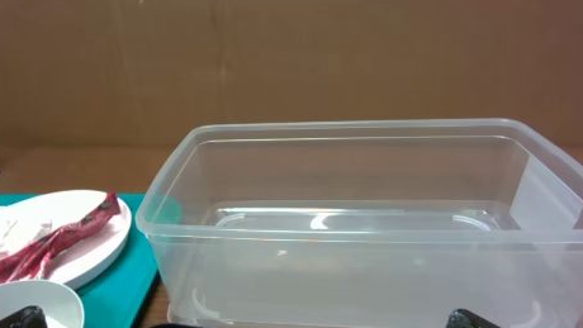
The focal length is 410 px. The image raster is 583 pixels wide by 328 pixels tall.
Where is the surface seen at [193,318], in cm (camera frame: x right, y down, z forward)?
(-7.7, 12.1, 31.1)

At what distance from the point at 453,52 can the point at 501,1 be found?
7.4 cm

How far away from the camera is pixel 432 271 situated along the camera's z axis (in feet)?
0.892

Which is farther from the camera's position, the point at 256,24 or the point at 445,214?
the point at 256,24

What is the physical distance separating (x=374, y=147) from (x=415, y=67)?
0.660 feet

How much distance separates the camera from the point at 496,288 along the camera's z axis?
280mm

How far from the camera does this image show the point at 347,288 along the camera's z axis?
286 mm

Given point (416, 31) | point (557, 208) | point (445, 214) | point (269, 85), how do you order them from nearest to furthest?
1. point (557, 208)
2. point (445, 214)
3. point (416, 31)
4. point (269, 85)

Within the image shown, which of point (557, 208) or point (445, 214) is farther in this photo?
point (445, 214)

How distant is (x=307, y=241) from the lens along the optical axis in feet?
0.842

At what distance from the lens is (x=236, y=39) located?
571 millimetres

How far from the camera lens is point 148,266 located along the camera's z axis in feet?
1.250

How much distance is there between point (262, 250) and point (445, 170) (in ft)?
0.802

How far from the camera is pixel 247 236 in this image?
0.257m

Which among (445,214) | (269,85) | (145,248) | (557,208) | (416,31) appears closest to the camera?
(557,208)

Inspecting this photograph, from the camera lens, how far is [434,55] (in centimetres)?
56.2

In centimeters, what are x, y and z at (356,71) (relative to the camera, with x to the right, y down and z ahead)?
(8.7, -12.5, 57.9)

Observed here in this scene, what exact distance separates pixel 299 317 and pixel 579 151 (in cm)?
48.4

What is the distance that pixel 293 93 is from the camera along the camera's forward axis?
0.600m

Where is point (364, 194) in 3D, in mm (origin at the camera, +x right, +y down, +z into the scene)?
(77, 33, 453)

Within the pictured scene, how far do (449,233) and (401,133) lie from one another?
0.170 metres

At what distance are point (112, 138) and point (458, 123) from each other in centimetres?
51.8

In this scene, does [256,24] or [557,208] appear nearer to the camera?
[557,208]
